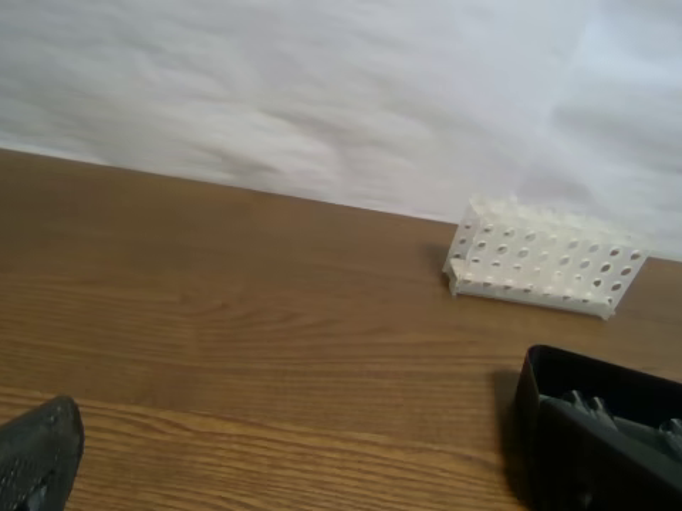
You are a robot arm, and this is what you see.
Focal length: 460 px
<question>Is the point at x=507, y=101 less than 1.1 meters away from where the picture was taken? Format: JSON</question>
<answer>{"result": true}</answer>
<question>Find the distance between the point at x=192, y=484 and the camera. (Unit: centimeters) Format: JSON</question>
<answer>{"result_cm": 25.4}</answer>
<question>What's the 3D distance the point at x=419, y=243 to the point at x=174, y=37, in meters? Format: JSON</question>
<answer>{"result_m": 0.390}</answer>
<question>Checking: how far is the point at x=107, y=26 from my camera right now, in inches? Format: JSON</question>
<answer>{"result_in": 20.7}</answer>
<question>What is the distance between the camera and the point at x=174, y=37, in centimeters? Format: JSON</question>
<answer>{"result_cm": 53.6}</answer>
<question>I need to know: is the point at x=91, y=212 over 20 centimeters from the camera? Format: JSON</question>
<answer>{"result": true}</answer>
